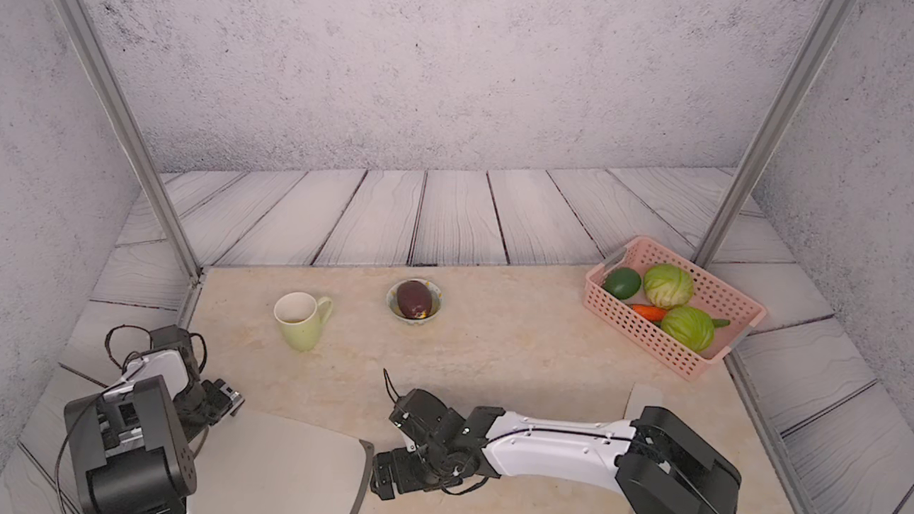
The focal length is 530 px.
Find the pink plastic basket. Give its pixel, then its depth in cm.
(713, 293), 111.3 cm
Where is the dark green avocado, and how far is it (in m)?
(622, 283), 1.151 m
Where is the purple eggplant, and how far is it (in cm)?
(414, 298), 110.0 cm
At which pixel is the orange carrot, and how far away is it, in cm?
(651, 313), 110.8 cm
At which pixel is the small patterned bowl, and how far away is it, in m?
(415, 301), 1.089 m
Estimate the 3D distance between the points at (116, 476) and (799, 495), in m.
1.061
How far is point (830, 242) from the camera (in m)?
0.885
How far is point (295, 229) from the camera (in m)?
1.192
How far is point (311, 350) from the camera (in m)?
1.088
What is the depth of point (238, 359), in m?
1.082
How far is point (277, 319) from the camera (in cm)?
101.7
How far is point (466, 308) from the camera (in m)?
1.161
